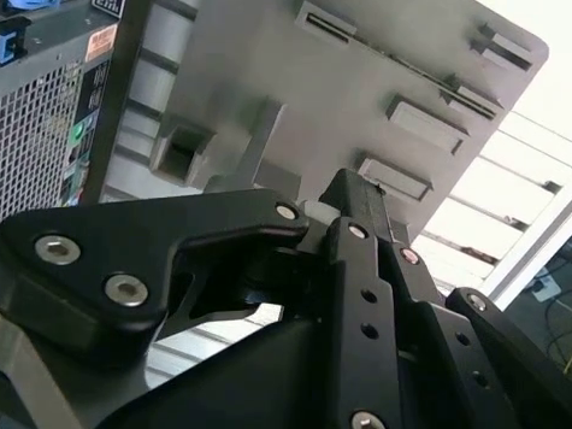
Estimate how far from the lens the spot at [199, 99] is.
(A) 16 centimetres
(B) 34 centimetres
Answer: (B) 34 centimetres
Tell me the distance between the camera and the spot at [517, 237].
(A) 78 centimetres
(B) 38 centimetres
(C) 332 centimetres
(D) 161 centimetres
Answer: (B) 38 centimetres
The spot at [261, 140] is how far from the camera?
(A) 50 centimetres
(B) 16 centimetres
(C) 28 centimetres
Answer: (C) 28 centimetres
